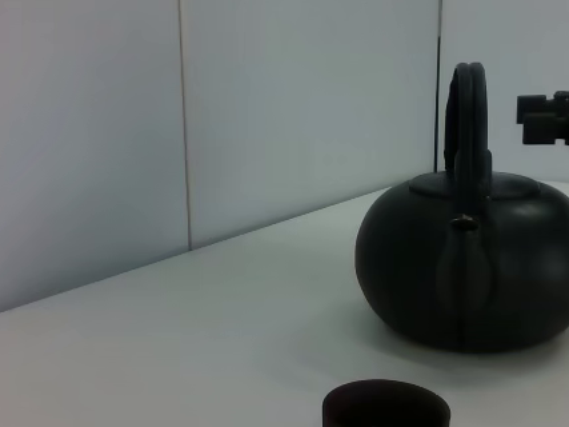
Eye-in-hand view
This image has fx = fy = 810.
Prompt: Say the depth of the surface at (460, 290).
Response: Maybe 41.4 cm.

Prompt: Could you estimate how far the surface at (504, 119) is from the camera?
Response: About 92.7 cm.

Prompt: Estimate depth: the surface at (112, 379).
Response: That's 43.5 cm.

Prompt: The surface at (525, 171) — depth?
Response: Around 92.9 cm.

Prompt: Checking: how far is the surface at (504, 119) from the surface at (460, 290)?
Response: My estimate is 55.6 cm.

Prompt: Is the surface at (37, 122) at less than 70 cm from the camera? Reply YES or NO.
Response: YES

